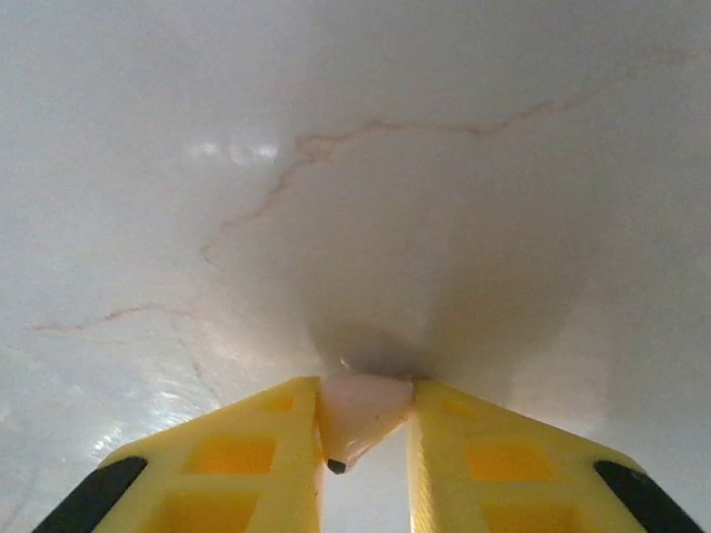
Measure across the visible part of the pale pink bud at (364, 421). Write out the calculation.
True size ~ 1.3 cm
Edges: (361, 456), (368, 376)
Size in the image = sqrt((368 - 361)**2 + (456 - 376)**2) = 80 px
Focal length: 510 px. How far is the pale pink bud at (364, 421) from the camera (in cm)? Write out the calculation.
Distance = focal length * true size / size in the image = 510 * 1.3 / 80 = 8.3 cm
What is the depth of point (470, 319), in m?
0.078
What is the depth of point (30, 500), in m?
0.191
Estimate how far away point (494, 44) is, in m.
0.052
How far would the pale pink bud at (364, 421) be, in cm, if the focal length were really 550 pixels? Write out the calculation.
Distance = focal length * true size / size in the image = 550 * 1.3 / 80 = 8.9 cm
